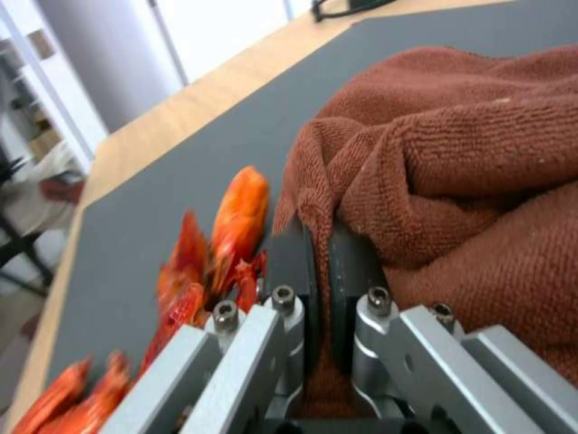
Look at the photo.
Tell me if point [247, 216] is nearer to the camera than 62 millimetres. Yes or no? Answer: No
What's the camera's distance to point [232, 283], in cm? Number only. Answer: 14.3
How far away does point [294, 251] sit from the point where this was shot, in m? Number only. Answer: 0.105
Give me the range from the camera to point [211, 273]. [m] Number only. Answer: 0.140
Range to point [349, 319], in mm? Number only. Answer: 93
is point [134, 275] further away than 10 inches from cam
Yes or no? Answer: No
